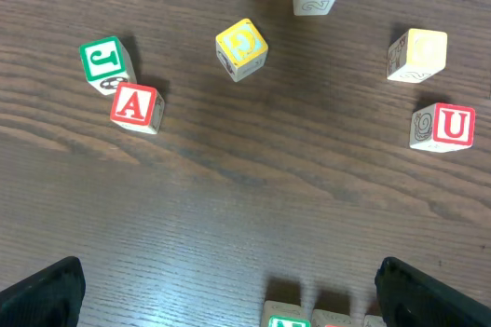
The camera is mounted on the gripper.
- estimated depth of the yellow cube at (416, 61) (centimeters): 22.6
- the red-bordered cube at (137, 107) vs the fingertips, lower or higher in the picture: higher
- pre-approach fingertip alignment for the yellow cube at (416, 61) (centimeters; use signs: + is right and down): (14.3, -4.6)
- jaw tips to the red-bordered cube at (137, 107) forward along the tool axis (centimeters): 14.9
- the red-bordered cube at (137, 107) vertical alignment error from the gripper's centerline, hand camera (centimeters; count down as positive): -1.5
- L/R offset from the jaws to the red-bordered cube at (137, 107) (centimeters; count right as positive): -6.6
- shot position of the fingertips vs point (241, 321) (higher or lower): higher
